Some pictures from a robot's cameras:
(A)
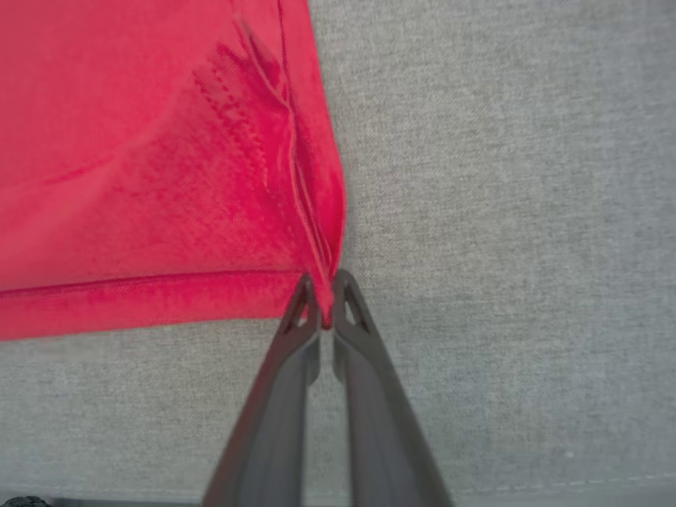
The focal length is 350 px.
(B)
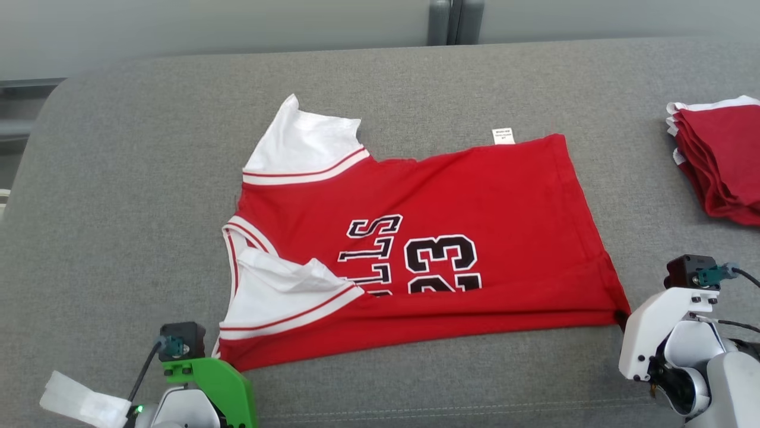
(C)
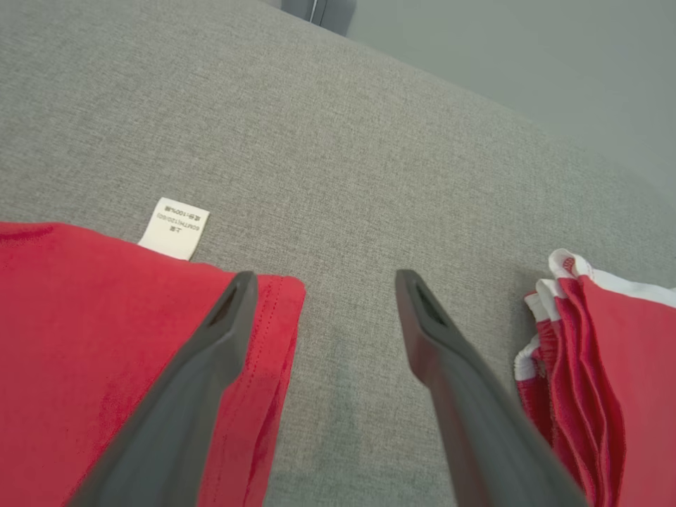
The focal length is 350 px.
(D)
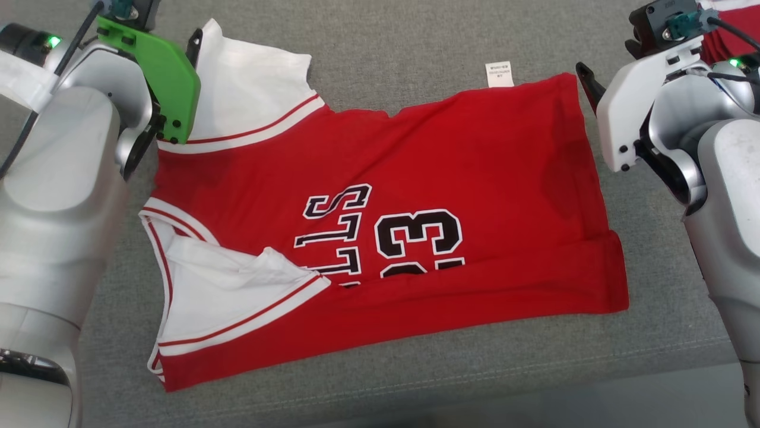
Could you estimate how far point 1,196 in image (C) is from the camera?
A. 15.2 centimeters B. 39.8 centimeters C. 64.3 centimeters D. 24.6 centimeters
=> A
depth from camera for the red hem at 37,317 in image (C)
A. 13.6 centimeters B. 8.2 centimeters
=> A
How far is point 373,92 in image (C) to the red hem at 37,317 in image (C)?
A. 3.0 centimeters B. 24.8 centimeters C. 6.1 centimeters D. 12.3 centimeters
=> B
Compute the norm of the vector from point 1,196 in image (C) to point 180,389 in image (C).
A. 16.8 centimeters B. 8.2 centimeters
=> A
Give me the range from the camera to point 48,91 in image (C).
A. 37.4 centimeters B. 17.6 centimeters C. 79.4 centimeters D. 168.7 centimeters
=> B
